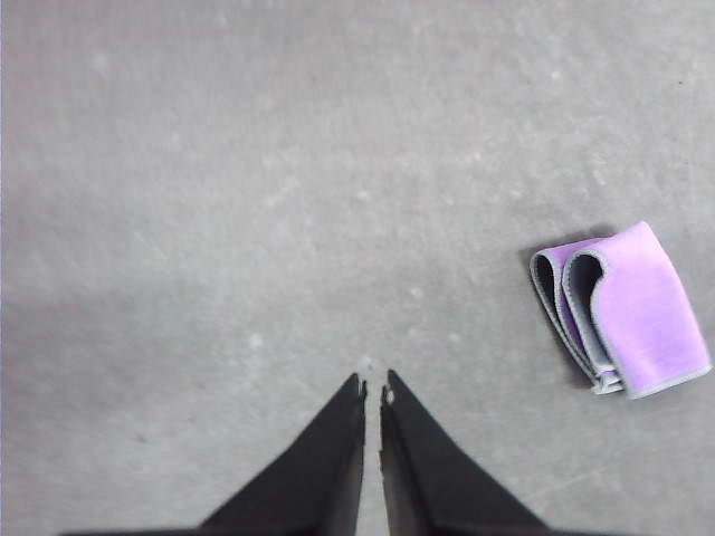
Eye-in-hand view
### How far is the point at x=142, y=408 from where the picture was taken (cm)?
30.2 cm

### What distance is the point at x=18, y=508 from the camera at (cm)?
26.5 cm

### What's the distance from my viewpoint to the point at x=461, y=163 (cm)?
45.4 cm

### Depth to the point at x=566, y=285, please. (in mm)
397 mm

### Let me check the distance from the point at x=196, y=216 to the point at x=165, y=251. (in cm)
3.4 cm

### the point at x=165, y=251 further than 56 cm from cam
No

